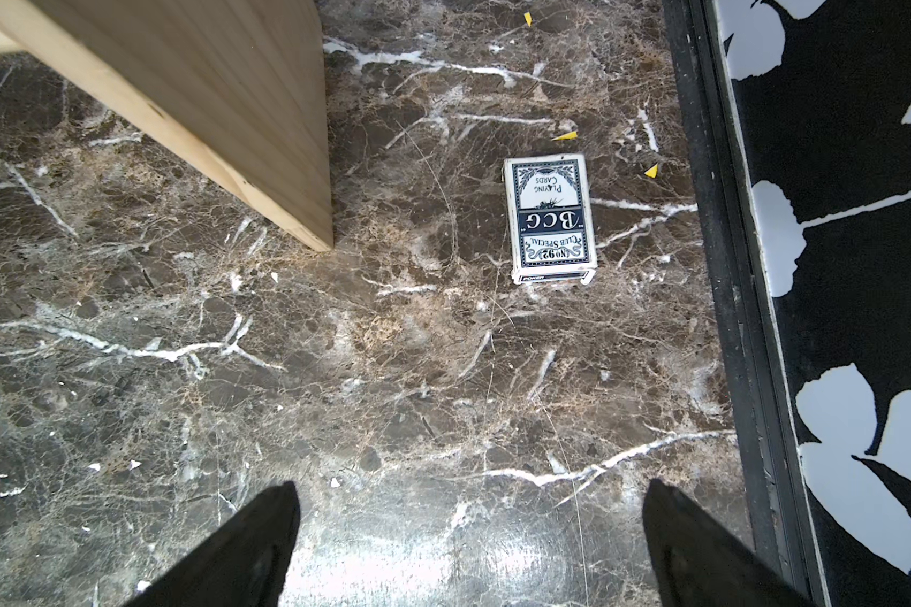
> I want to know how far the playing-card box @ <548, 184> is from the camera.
29.0 cm.
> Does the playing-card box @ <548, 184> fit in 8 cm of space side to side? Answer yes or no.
Yes.
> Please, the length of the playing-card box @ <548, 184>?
9.4 cm.
